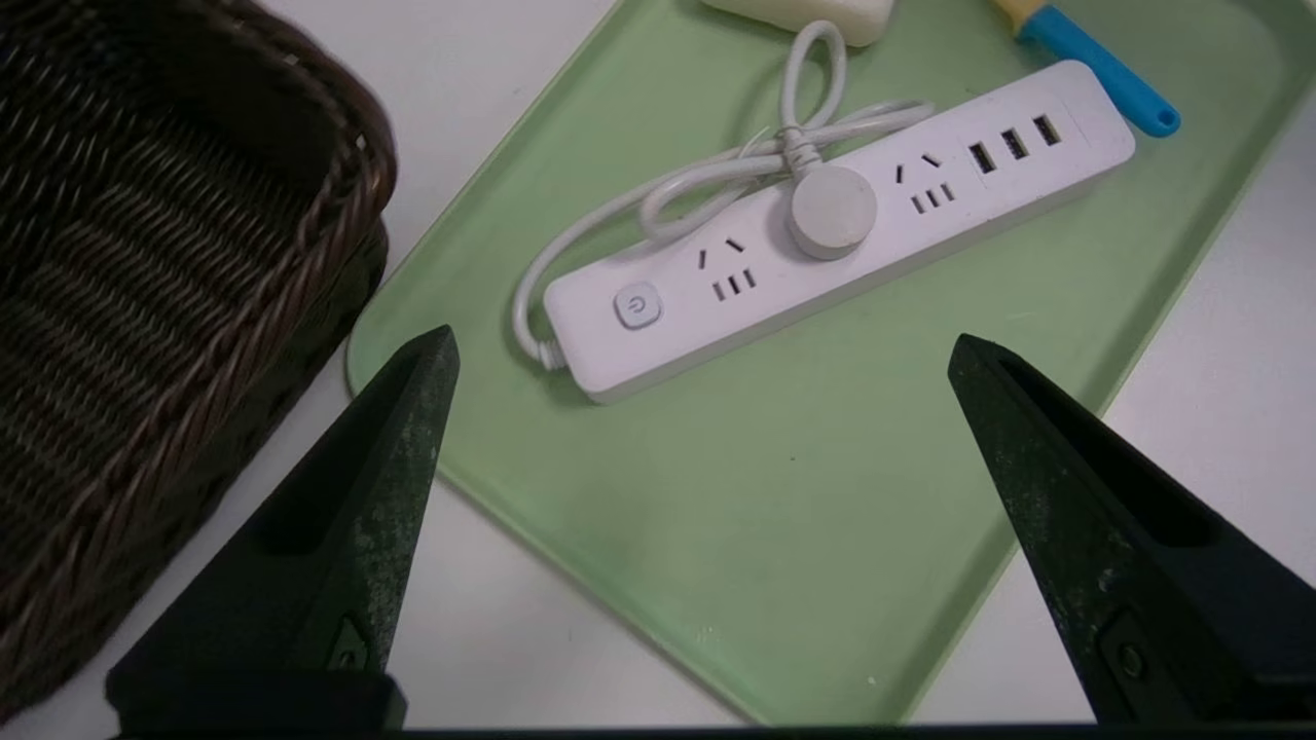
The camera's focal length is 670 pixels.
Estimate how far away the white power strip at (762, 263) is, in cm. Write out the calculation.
Physical size ~ 23.6 cm
Endpoints: (561, 350), (1117, 111)
Apparent size = sqrt((1117 - 561)**2 + (350 - 111)**2) = 605 px
Depth = focal length * physical size / apparent size = 670 * 23.6 / 605 = 26.1 cm
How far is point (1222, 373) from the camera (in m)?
0.266
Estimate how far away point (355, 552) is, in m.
0.077
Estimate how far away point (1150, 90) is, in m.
0.270
